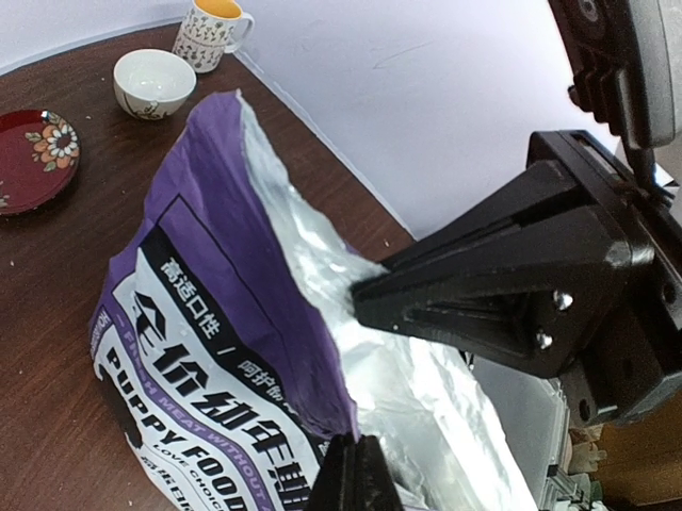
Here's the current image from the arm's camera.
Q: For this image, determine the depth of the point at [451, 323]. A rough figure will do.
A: About 4 inches
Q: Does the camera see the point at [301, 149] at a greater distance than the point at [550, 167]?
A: Yep
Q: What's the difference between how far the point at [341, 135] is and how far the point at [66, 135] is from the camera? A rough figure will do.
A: About 14 inches
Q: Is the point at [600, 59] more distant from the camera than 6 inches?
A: Nope
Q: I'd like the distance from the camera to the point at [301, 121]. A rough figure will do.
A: About 24 inches
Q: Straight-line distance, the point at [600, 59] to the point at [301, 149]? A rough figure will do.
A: About 22 inches
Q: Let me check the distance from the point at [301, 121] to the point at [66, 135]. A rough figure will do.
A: About 16 inches
